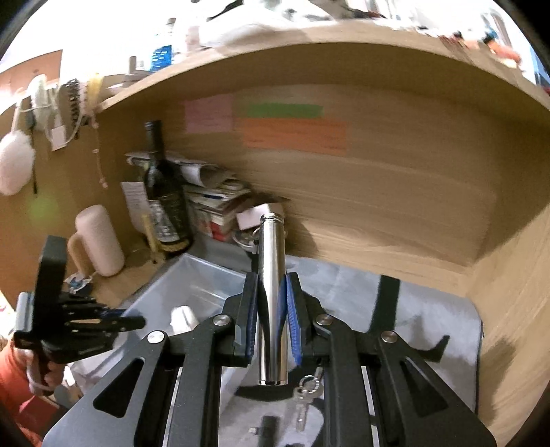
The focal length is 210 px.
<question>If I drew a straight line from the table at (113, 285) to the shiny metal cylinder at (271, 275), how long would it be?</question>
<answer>Just about 16.6 in.</answer>
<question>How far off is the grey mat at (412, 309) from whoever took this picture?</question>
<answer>Estimated at 10.8 in.</answer>
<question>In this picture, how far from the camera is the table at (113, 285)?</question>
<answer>The camera is 13.9 in from the table at (113, 285).</answer>
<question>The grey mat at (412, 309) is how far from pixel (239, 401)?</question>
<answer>Just about 11.6 in.</answer>
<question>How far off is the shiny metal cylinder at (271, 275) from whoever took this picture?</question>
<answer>About 4.6 in.</answer>
